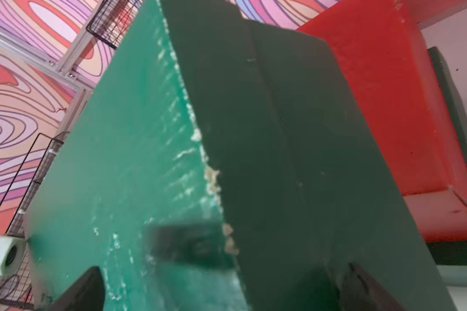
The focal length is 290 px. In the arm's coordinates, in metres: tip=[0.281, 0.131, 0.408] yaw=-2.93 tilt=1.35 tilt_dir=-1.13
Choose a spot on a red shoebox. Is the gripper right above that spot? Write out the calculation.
Red shoebox: pixel (396, 110)
Going straight down, the gripper lands at: (226, 281)
Offset right in the picture: about 0.056 m
Offset up in the picture: about 0.152 m
Picture right, in the arm's axes = (cos(yaw), sin(yaw)) = (cos(-2.93), sin(-2.93)) = (-0.978, -0.210)
Picture up, in the arm's axes = (-sin(yaw), cos(yaw)) = (0.210, -0.978)
Move = offset right * picture right + offset up * picture up = 0.056 * (-0.978, -0.210) + 0.152 * (0.210, -0.978) = (-0.023, -0.160) m
Target = tip + move = (0.281, 0.131) + (-0.023, -0.160) = (0.258, -0.029) m
Distance to move = sqrt((-0.023)^2 + (-0.160)^2) = 0.162 m
Lined up (within 0.02 m)? 0.162 >= 0.02, so no
